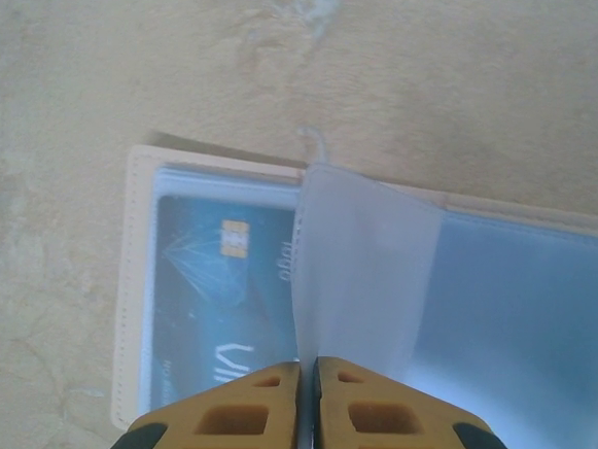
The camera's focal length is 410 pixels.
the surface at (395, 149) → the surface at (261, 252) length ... 4.9cm
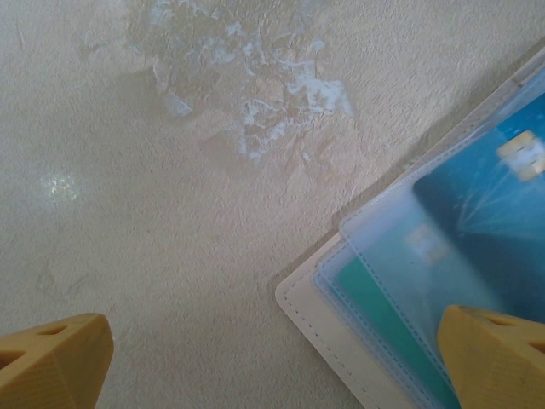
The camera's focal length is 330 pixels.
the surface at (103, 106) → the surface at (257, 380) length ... 11.6cm
